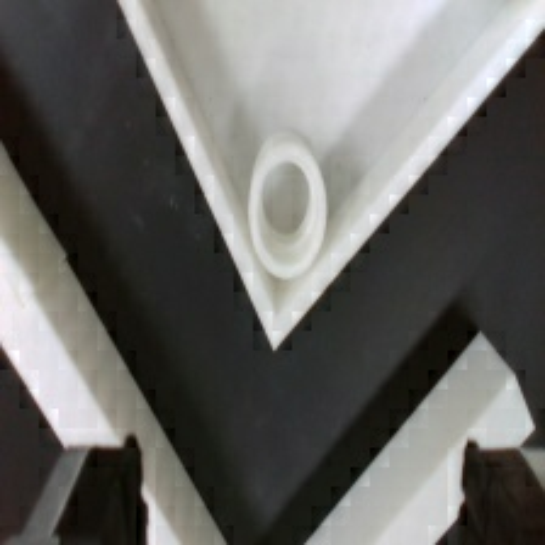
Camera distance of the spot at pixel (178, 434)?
20.5 cm
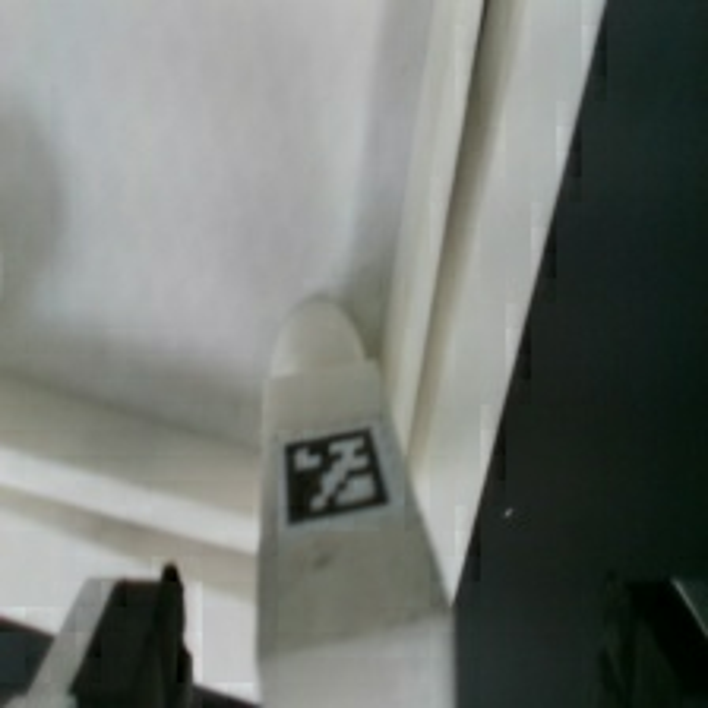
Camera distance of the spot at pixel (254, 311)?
16.3 cm
